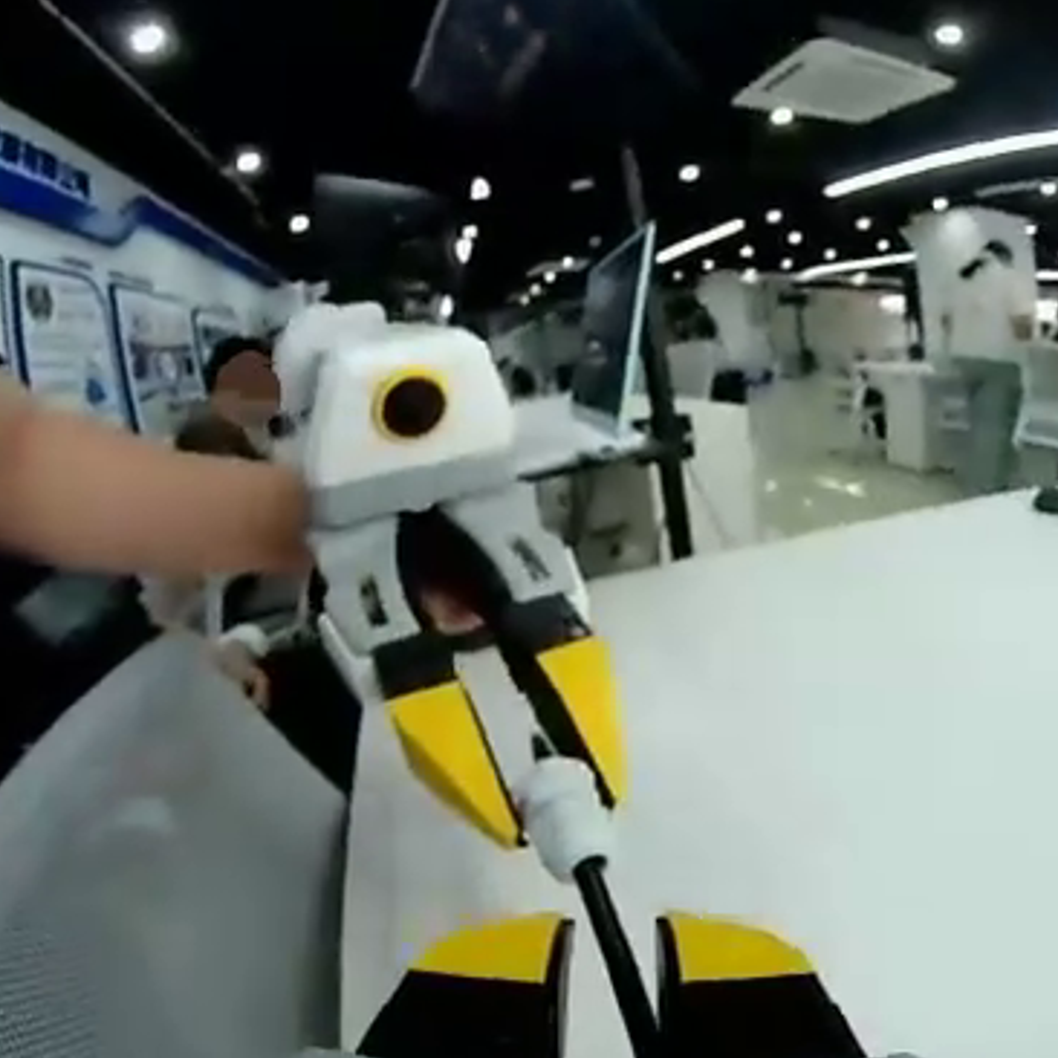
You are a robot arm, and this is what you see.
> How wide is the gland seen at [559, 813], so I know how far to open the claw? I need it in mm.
21 mm
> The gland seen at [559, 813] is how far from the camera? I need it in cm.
13.7 cm.
